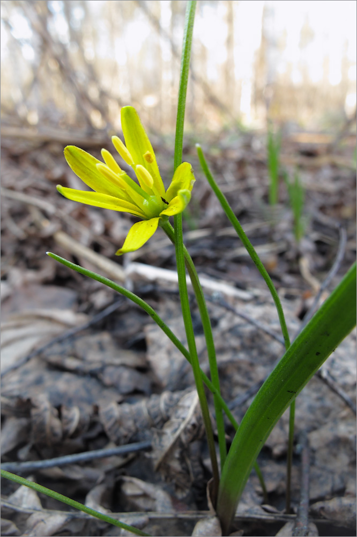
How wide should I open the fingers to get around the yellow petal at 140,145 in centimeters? 0.5cm or so.
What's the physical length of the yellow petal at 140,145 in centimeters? I make the yellow petal at 140,145 about 2.1cm.
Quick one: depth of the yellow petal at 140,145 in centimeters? Depth: 9.0cm.
